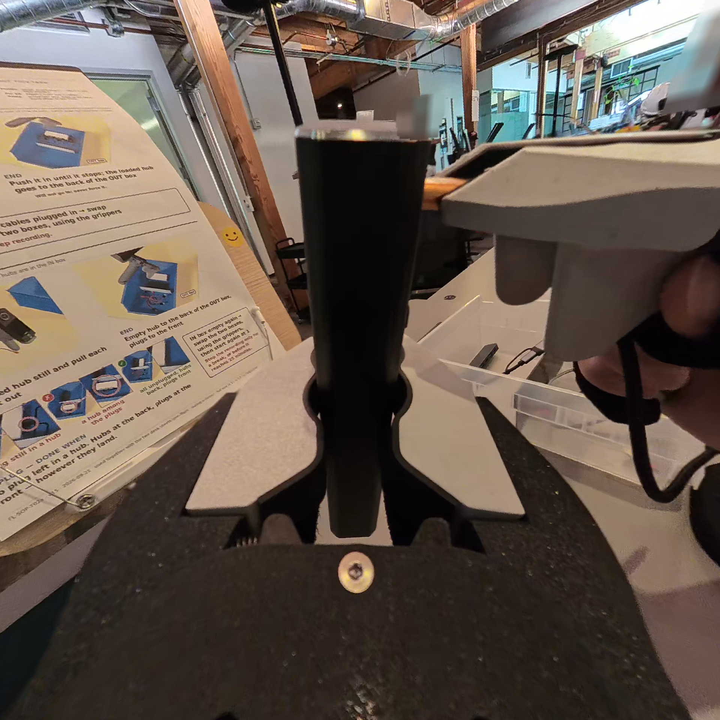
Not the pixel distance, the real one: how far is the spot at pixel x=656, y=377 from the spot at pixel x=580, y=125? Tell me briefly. 6960 mm
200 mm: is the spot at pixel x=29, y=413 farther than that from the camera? Yes.
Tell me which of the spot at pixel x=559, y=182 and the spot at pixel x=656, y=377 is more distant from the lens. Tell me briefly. Farther: the spot at pixel x=656, y=377
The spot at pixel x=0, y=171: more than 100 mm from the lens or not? Yes.
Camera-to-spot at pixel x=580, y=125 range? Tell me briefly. Roughly 4850 mm from the viewpoint.
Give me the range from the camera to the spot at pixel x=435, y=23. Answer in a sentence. I'd say 4449 mm.
